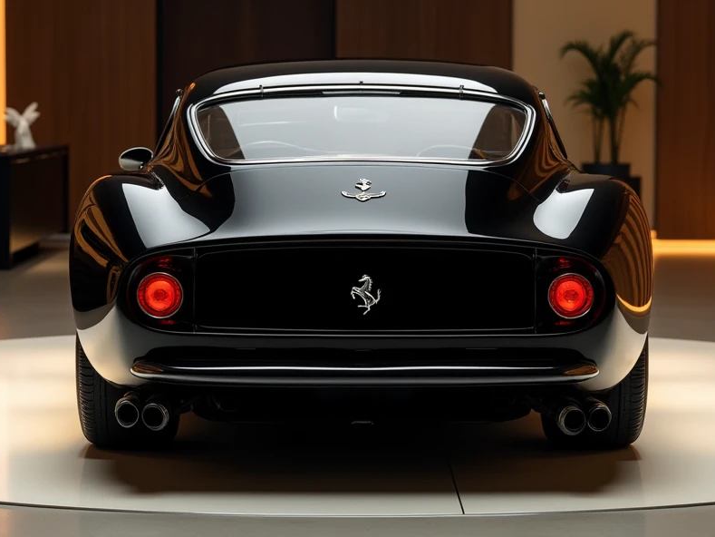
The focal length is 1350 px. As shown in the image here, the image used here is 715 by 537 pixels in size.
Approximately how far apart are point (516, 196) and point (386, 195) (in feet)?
1.16

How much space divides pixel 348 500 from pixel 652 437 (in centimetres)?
120

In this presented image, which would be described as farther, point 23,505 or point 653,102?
point 653,102

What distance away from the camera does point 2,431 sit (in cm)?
422

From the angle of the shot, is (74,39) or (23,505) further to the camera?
(74,39)

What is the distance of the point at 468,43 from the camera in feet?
44.6

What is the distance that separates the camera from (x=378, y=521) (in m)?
3.19

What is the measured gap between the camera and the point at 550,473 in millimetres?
3671

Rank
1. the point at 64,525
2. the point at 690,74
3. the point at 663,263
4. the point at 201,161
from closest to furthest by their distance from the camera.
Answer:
the point at 64,525 → the point at 201,161 → the point at 663,263 → the point at 690,74

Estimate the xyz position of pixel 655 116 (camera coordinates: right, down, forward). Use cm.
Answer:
(298, -152, 1353)

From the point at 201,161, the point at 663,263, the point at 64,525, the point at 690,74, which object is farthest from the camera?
the point at 690,74

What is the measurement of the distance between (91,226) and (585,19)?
1070 centimetres

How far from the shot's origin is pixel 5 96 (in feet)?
44.7

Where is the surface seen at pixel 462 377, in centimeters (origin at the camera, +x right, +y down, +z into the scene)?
(25, 26, 327)

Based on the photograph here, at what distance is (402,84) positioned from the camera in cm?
413

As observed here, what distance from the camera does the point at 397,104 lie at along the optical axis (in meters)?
4.04

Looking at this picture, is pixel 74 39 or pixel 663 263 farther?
pixel 74 39

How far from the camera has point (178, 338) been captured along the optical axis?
3.31 meters

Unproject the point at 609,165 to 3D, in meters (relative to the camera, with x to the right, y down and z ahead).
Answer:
(2.40, -0.98, 12.87)

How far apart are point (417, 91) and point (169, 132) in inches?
30.0

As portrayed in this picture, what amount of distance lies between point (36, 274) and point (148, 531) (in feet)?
23.3

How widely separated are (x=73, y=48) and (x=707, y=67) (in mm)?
6285

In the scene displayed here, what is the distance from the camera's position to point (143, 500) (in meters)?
3.37
